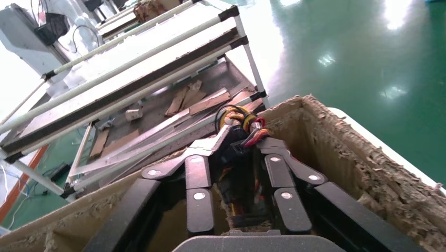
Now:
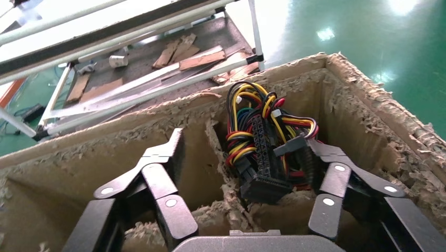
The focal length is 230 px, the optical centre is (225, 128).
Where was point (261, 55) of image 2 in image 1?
[263, 92]
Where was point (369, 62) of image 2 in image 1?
[371, 82]
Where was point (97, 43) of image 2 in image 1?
[114, 102]
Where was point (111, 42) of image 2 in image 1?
[127, 99]
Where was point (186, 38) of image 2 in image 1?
[193, 85]
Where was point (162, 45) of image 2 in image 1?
[172, 95]
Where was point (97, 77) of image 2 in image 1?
[115, 132]
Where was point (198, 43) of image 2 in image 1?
[204, 88]
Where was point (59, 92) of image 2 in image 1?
[83, 149]
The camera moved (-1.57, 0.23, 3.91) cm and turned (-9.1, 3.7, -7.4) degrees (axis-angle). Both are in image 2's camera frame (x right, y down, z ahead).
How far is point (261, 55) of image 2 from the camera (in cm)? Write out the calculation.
In image 1: (263, 92)
Lens distortion: small
Without the rotation = (263, 92) rotated by (9.1, -3.7, 7.4) degrees = (256, 58)
Shift in x = 256 - 261 = -5 px, too small to triangulate
Estimated depth: about 100.7 cm
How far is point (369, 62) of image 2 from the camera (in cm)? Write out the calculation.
In image 1: (371, 82)
Lens distortion: small
Without the rotation = (371, 82) rotated by (9.1, -3.7, 7.4) degrees = (363, 64)
Shift in x = 363 - 369 = -6 px, too small to triangulate
Estimated depth: about 152.8 cm
